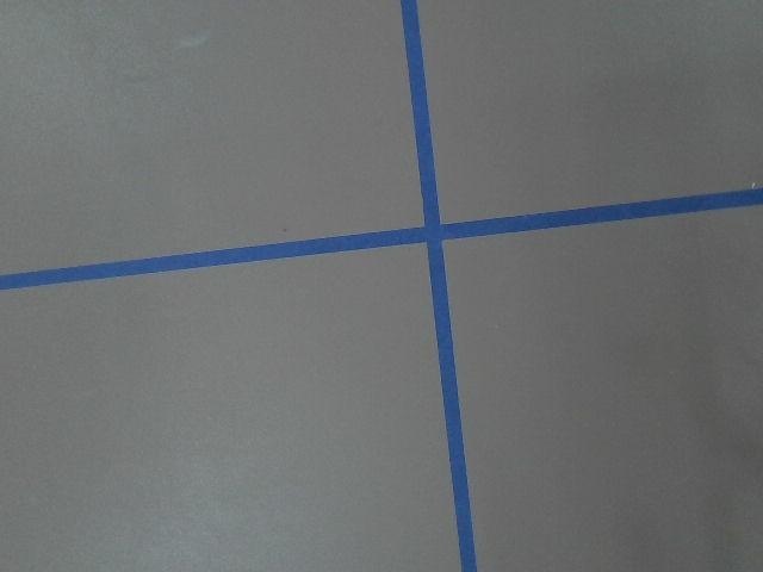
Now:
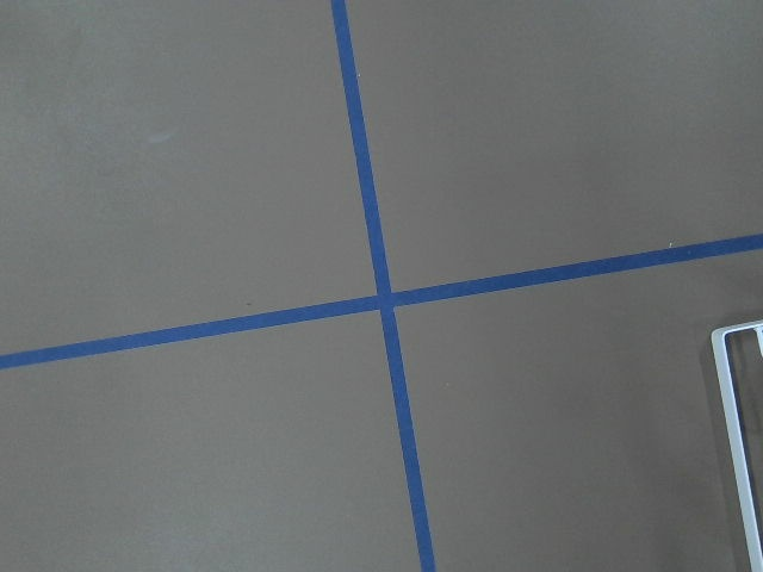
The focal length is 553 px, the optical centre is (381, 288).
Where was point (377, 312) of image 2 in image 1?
[423, 245]
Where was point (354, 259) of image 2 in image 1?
[402, 185]
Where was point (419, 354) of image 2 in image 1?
[466, 292]
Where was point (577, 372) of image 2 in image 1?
[638, 320]
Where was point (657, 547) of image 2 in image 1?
[708, 508]
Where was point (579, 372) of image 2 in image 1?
[641, 320]
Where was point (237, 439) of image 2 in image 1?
[268, 373]
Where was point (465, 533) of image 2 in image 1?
[504, 482]
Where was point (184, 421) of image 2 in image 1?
[212, 351]
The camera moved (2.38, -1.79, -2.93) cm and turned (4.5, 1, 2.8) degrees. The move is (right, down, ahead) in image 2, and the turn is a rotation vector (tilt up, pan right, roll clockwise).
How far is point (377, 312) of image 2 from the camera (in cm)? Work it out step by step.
Same point in image 1: (423, 245)
Lens distortion: small
With the camera's turn undone = (423, 245) rotated by (-4.5, -1, -2.8) degrees = (412, 287)
Disparity in x = 412 - 377 = 35 px
Pixels from centre = 412 - 381 = 31 px
Depth = (focal length · move right - pixels from centre · move ahead) / disparity = (553 · 2.38 - 31 · (-2.93)) / 35 = (1316.14 - (-90.83)) / 35 = 1406.97 / 35 = 40.2 cm
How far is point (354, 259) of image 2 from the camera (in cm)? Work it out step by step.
Same point in image 1: (402, 185)
Lens distortion: small
With the camera's turn undone = (402, 185) rotated by (-4.5, -1, -2.8) degrees = (388, 229)
Disparity in x = 388 - 354 = 34 px
Pixels from centre = 388 - 381 = 7 px
Depth = (focal length · move right - pixels from centre · move ahead) / disparity = (553 · 2.38 - 7 · (-2.93)) / 34 = (1316.14 - (-20.51)) / 34 = 1336.65 / 34 = 39.3 cm
